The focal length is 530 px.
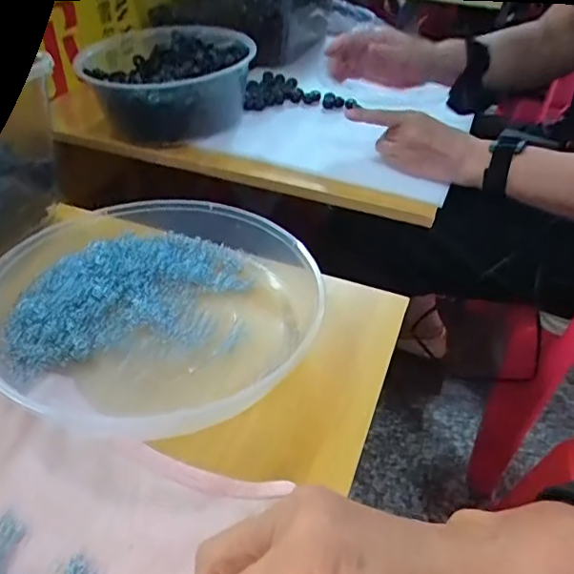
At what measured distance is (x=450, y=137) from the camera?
59.7cm

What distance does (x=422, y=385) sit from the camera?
104.6 centimetres

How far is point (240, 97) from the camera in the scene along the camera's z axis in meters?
0.726

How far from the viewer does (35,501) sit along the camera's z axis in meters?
0.290

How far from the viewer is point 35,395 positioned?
0.335 m

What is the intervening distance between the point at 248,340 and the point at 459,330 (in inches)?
29.28

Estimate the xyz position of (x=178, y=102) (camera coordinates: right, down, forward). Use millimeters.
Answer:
(-132, -226, 650)

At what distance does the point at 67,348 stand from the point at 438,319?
79.6 cm

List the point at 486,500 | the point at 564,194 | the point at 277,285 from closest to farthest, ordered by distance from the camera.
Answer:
the point at 277,285, the point at 564,194, the point at 486,500

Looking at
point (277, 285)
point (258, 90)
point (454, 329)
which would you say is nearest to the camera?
point (277, 285)

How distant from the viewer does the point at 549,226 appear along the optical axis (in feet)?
1.951

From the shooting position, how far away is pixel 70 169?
90.2cm

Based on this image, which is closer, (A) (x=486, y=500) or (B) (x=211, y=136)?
(B) (x=211, y=136)

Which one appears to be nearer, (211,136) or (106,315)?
(106,315)

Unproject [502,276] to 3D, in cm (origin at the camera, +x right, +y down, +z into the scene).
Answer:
(27.5, -1.3, 68.0)

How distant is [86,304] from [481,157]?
45.1 cm

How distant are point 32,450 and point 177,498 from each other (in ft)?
0.299

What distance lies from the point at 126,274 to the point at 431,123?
369 mm

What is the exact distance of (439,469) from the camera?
931 millimetres

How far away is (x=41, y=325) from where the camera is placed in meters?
0.367

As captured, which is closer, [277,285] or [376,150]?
[277,285]

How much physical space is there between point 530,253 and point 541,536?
1.513ft

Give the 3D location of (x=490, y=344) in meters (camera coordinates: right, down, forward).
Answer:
(0.389, 0.110, 1.015)
